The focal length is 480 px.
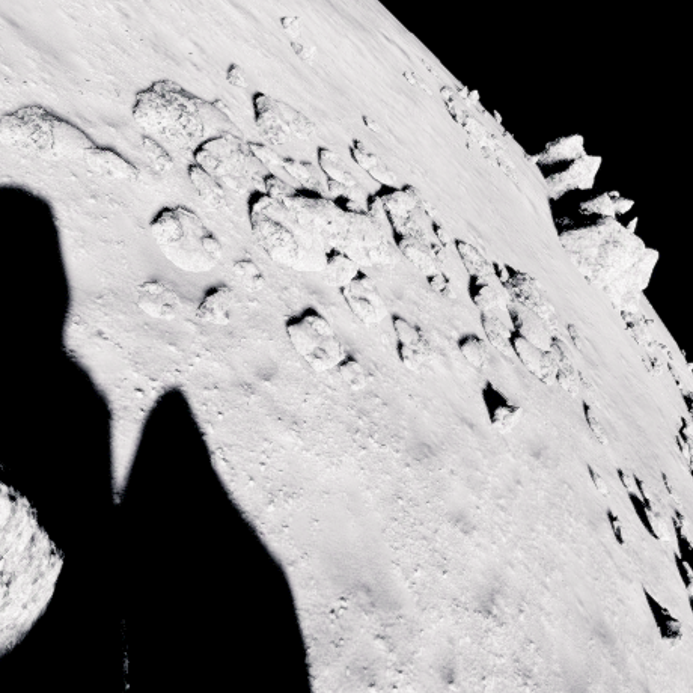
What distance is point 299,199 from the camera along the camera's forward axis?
8071mm

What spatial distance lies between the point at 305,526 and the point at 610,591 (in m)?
7.92

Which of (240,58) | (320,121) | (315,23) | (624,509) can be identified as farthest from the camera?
(315,23)

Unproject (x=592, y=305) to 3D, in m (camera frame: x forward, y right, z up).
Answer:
(21.37, 10.52, 1.84)

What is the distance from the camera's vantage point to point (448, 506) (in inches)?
302

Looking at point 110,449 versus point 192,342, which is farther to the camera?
point 192,342

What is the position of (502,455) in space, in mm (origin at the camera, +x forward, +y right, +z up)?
(9638, 2978, -2077)

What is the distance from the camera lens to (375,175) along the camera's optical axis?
1156 centimetres

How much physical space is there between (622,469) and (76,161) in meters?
15.3

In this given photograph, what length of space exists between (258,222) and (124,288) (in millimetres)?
2717

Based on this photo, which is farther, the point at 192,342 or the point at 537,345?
the point at 537,345

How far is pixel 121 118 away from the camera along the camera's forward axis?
661 cm

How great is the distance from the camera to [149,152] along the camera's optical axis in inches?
258

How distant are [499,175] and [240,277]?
1740 centimetres

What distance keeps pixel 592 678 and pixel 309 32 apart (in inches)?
650

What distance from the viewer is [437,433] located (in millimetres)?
8436

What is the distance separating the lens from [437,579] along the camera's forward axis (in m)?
6.71

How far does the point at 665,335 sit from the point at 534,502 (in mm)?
31234

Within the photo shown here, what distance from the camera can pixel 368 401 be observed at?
749cm

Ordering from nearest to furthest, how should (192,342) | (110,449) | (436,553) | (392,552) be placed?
(110,449), (192,342), (392,552), (436,553)

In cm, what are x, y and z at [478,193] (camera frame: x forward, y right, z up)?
(1712, 463, 545)

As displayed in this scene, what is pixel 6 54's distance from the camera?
5.69 metres

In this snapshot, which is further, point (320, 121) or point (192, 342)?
point (320, 121)
